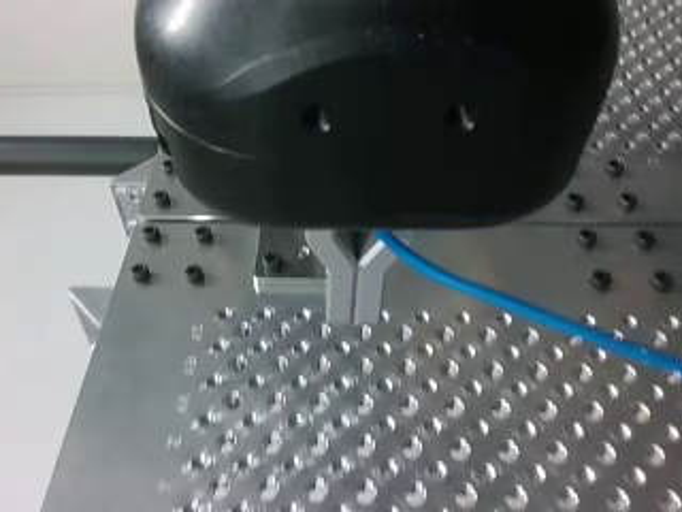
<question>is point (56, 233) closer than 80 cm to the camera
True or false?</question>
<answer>false</answer>
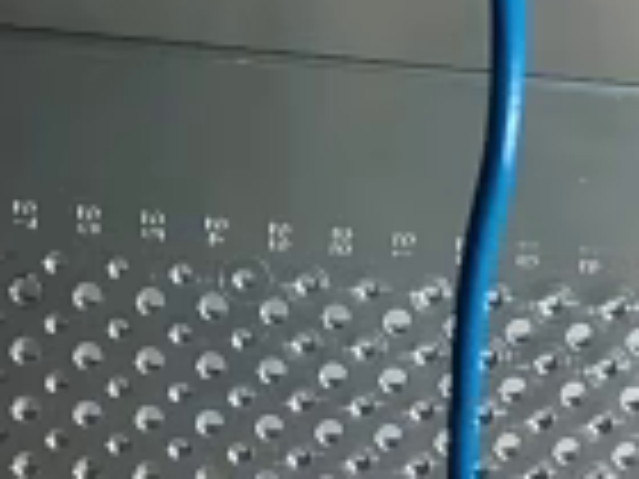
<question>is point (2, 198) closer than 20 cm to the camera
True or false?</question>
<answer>false</answer>
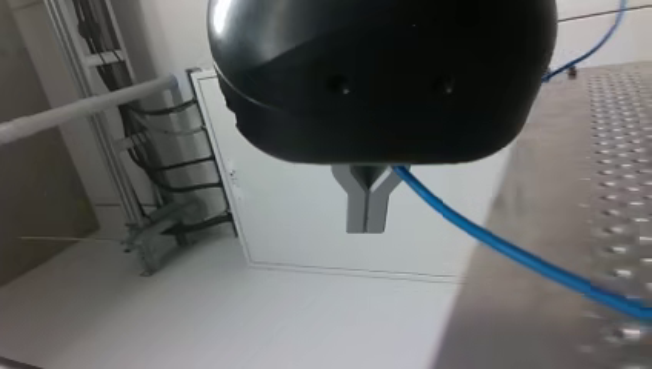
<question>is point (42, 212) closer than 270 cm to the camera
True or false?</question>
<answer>true</answer>
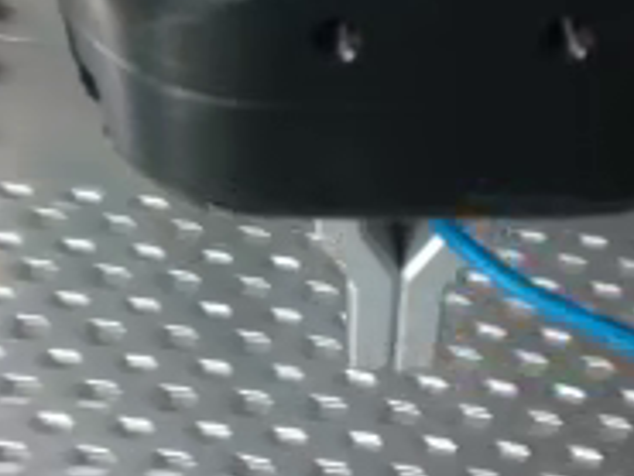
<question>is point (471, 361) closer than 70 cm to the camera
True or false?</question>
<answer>true</answer>
